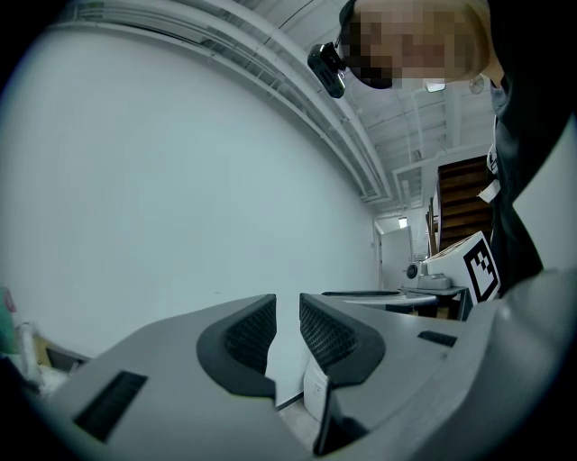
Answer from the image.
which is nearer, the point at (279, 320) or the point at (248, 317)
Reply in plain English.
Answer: Looks like the point at (248, 317).
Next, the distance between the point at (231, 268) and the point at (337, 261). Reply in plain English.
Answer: My estimate is 42.7 in.
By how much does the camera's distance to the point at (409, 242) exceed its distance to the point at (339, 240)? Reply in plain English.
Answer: Around 55.6 in deeper.
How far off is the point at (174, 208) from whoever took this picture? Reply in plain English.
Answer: It's roughly 19.0 in from the lens.
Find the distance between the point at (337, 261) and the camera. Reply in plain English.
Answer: Approximately 53.1 in.
